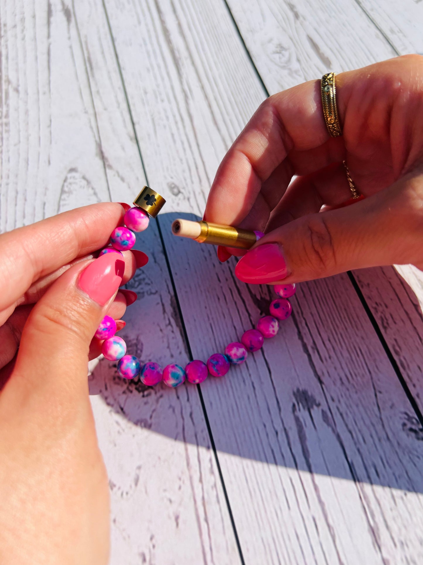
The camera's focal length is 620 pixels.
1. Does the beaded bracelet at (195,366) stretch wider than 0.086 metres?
no
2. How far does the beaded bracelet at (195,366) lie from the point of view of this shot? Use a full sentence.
The distance from the camera to the beaded bracelet at (195,366) is 0.207 metres.
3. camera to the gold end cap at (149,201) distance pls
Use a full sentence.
The distance from the camera to the gold end cap at (149,201) is 0.207 metres.
